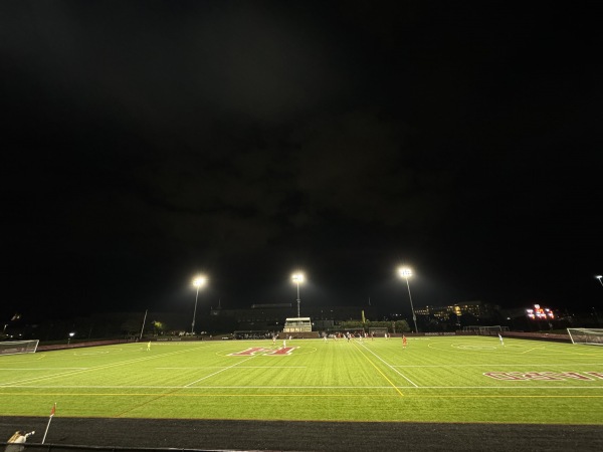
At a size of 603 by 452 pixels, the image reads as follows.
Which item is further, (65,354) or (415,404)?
(65,354)

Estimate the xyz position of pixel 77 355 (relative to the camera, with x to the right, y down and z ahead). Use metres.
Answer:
(-31.38, 18.12, 37.22)

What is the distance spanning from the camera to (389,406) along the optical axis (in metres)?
10.9

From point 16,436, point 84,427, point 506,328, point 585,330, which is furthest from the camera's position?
point 506,328

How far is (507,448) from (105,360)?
3652 cm

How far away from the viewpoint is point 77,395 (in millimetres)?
13992

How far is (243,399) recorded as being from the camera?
41.1 ft

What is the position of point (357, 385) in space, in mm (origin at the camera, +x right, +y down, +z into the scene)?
(3071, 8770, 14602)

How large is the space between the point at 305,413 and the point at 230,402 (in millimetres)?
3845

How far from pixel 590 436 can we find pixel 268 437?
382 inches

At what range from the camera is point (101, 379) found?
1808cm

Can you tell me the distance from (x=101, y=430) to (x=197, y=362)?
18.6 meters

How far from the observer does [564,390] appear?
1241 cm

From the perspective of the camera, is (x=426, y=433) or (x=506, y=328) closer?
(x=426, y=433)

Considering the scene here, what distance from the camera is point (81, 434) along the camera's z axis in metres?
9.08

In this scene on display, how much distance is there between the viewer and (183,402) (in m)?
12.3

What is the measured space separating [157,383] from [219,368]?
6261 millimetres

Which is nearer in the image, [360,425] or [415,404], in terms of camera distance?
[360,425]

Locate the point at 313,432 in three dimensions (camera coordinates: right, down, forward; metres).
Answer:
(0.38, 6.80, 8.73)

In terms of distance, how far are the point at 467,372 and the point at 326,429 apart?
43.9 feet

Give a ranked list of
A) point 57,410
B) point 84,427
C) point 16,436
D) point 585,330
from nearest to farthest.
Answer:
point 16,436, point 84,427, point 57,410, point 585,330

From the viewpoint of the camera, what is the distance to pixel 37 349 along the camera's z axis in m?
45.2

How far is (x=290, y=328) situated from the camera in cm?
7925
